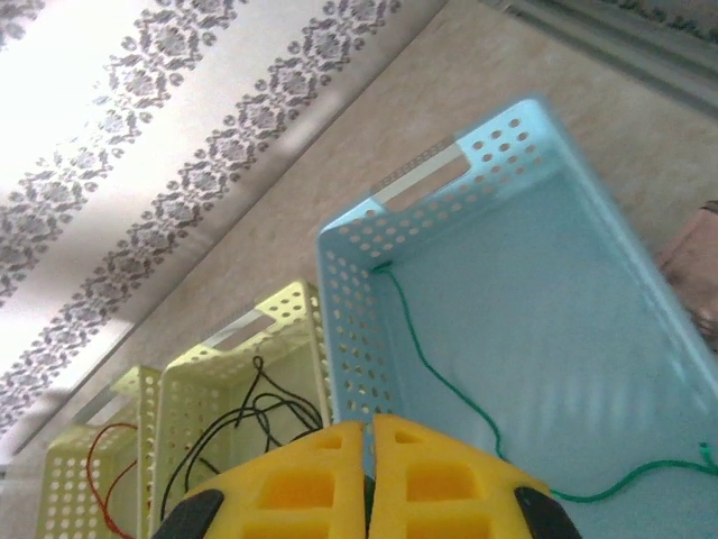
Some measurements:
Say the depth of the surface at column 36, row 263. In cm, please. approximately 59.7 cm
Under 50 cm from the camera, the surface at column 336, row 331? yes
I need the actual distance from the surface at column 652, row 30 to the surface at column 336, row 331, not the on-screen one. In cm, please. approximately 37.5 cm
Depth estimate for the surface at column 31, row 393, please. In cm, please. approximately 75.4 cm
